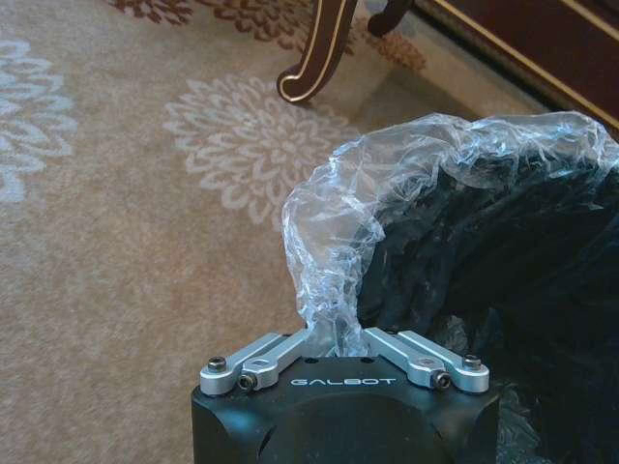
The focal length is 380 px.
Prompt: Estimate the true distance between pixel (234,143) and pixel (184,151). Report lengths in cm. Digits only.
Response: 10.0

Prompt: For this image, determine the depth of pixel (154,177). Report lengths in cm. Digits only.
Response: 57.8

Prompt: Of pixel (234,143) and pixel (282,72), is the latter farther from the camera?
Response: yes

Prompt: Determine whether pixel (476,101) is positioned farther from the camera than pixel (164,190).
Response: yes

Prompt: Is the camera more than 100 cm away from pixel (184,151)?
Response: no

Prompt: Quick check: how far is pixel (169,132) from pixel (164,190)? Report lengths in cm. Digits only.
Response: 13.3

